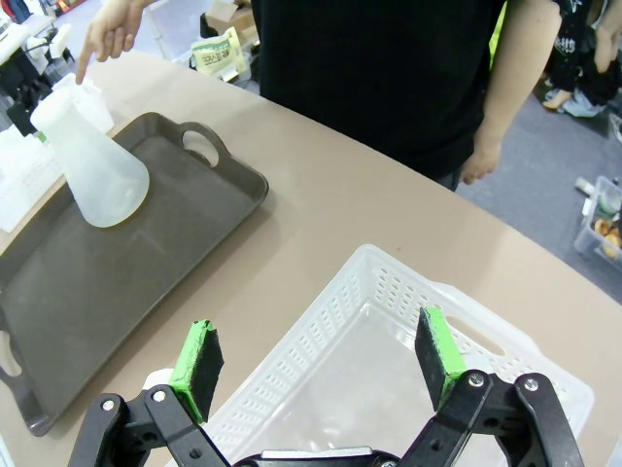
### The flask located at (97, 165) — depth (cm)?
The flask located at (97, 165) sits about 34.5 centimetres away.

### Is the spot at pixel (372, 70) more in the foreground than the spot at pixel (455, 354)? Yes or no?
no

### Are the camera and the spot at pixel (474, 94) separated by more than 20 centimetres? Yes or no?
yes

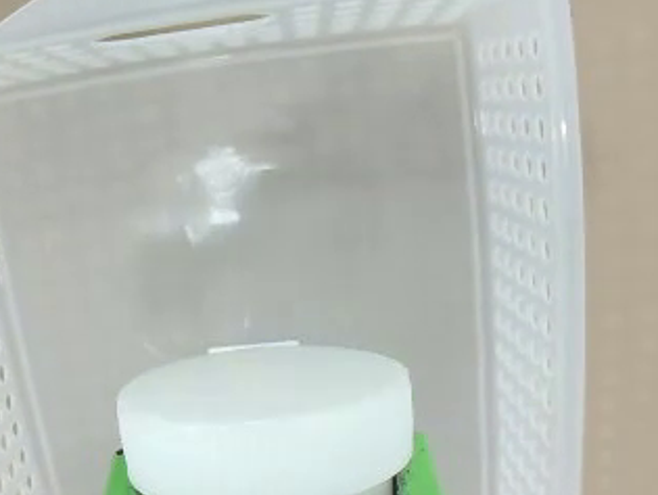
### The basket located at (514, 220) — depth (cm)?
The basket located at (514, 220) sits about 26.2 centimetres away.

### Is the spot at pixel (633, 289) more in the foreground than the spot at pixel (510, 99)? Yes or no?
no

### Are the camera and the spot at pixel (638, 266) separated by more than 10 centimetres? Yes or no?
yes

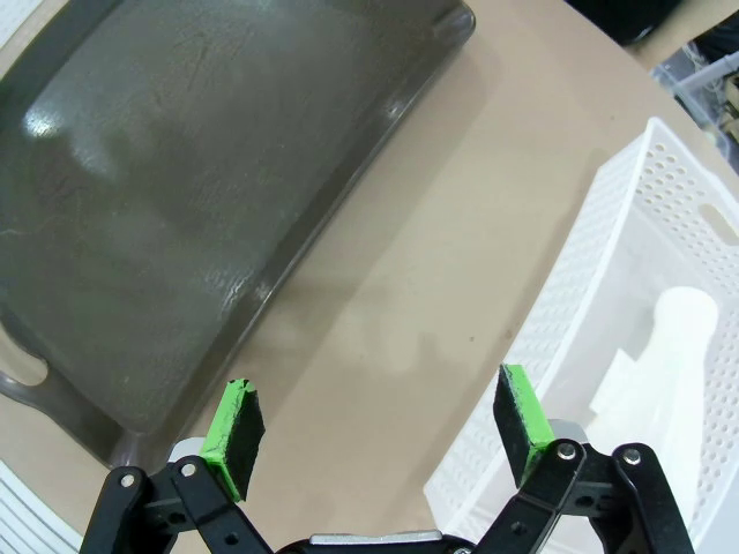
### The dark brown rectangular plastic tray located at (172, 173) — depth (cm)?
The dark brown rectangular plastic tray located at (172, 173) sits about 25.2 centimetres away.

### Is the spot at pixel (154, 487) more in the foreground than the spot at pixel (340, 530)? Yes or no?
yes

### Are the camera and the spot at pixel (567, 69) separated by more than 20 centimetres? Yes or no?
yes

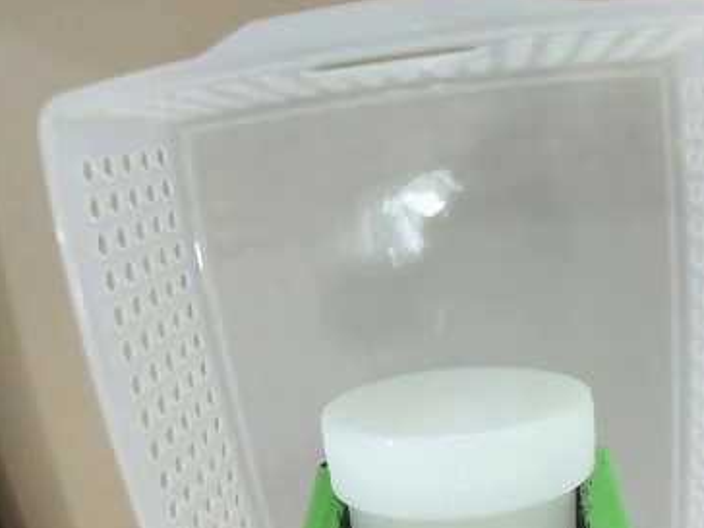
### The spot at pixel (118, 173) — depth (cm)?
The spot at pixel (118, 173) sits about 24.1 centimetres away.

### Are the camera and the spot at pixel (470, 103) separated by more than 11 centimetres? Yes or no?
yes

